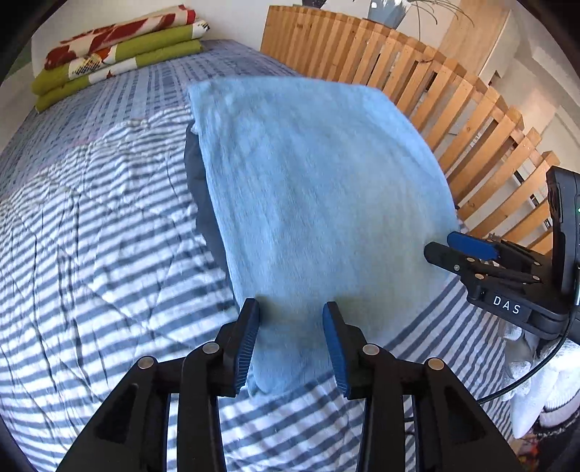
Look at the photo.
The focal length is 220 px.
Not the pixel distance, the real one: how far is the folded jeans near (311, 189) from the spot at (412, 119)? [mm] 423 mm
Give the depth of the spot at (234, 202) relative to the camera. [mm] 137 mm
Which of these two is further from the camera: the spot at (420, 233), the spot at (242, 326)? The spot at (420, 233)
